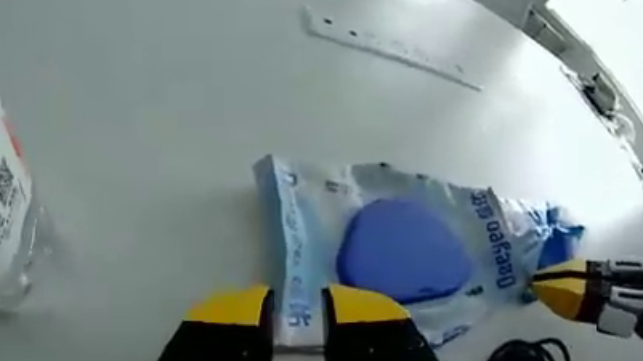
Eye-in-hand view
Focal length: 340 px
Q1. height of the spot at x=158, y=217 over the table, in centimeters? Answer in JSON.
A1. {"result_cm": 0.0}

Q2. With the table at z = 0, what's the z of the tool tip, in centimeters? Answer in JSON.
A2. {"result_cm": 5.1}

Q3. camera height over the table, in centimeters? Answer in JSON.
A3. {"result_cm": 17.0}

